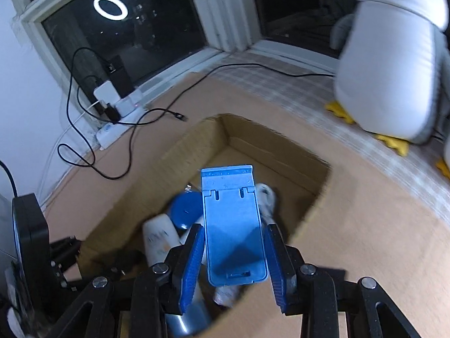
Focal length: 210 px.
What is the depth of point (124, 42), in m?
0.367
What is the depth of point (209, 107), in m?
0.376
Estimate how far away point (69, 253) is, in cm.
17.4
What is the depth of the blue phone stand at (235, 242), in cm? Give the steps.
Real span ≈ 7.5 cm
Opposite edges: (228, 166), (239, 285)
Span in pixels = √((239 - 228)² + (285 - 166)²) = 120 px
Distance from the camera = focal length × real span / span in pixels = 210 × 7.5 / 120 = 13.1 cm
